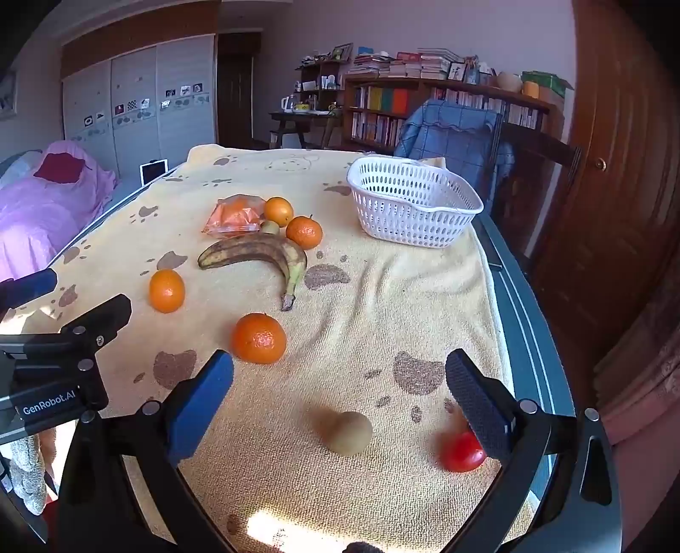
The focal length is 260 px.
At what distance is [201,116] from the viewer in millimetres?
2731

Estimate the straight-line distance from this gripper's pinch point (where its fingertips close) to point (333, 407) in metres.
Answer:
0.06

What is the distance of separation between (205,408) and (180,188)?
1.653 ft

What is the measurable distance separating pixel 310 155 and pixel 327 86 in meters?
2.19

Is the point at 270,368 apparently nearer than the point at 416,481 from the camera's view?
No

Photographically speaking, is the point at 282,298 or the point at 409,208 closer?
the point at 282,298

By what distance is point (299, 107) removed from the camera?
6.855 feet

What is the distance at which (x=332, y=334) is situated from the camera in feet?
0.69

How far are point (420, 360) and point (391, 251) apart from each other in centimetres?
14.8

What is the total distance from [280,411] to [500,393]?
0.439ft

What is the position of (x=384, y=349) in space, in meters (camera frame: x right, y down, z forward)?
(0.038, 0.056, 0.201)

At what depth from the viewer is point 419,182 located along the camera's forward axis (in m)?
0.38

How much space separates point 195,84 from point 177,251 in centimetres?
374.3

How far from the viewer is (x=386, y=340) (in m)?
0.21

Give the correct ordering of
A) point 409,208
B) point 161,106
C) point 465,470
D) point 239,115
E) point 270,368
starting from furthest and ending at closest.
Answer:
point 239,115 > point 161,106 > point 409,208 > point 270,368 > point 465,470

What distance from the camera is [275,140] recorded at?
2.97m

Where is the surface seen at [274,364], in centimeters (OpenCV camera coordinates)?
(-4.6, 6.4, 18.3)

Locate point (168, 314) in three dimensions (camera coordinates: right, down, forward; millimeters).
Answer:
(-160, 34, 209)

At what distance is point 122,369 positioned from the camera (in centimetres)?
15.5

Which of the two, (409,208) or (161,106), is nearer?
(409,208)

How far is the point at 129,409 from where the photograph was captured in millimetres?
131

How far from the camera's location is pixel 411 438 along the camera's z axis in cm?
14.5

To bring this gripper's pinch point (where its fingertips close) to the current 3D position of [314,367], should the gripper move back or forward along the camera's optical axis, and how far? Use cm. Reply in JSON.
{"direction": "forward", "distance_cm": 5.6}

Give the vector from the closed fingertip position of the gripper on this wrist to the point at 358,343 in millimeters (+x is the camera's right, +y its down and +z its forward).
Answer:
(16, 16, 76)

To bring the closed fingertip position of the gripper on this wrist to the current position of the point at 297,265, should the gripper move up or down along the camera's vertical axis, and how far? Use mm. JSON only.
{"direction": "up", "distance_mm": 49}

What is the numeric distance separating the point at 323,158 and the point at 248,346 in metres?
0.51

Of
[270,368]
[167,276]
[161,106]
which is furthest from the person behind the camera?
[161,106]
